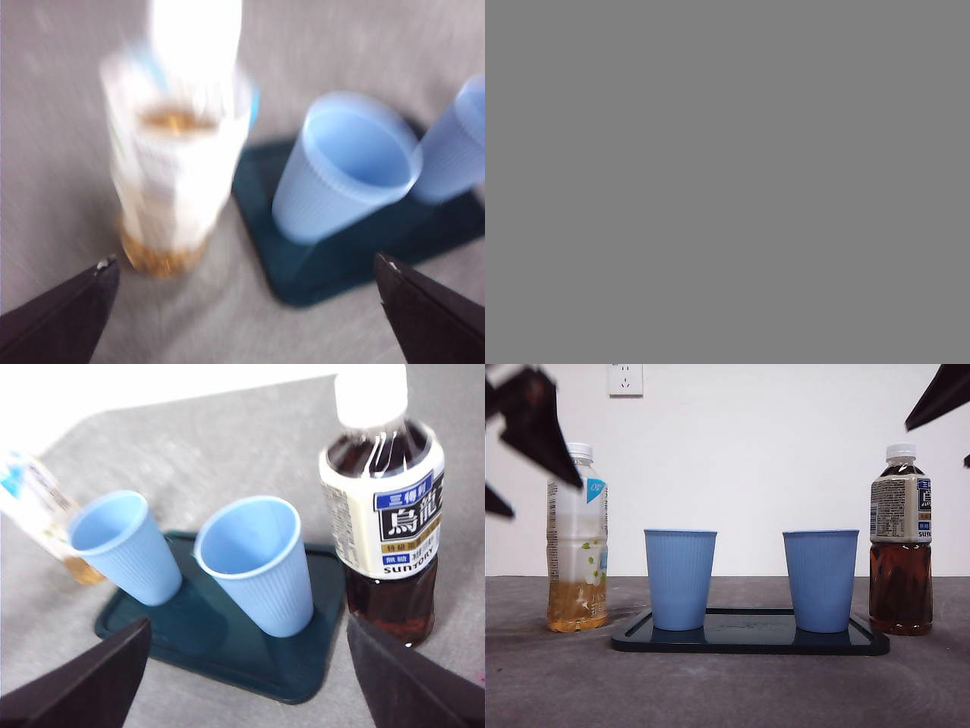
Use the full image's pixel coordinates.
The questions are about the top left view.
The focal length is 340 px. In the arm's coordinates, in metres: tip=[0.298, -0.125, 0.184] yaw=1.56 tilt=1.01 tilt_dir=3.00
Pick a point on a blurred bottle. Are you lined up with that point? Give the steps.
Blurred bottle: pixel (179, 152)
Going straight down, the gripper lands at: (207, 351)
Error right in the picture ≈ -0.030 m
Error up in the picture ≈ 0.038 m
Picture right, in the arm's axes = (cos(yaw), sin(yaw)) = (cos(1.56), sin(1.56)) = (0.011, 1.000)
Picture up, in the arm's axes = (-sin(yaw), cos(yaw)) = (-1.000, 0.011)
Move = error right × picture right + error up × picture up = -0.030 × (0.011, 1.000) + 0.038 × (-1.000, 0.011) = (-0.038, -0.030) m
New position = tip + move = (0.298, -0.125) + (-0.038, -0.030) = (0.260, -0.155) m
Distance to move = √((-0.038)² + (-0.030)²) = 0.048 m
Lined up (within 0.02 m)? 0.048 ≥ 0.02, so no
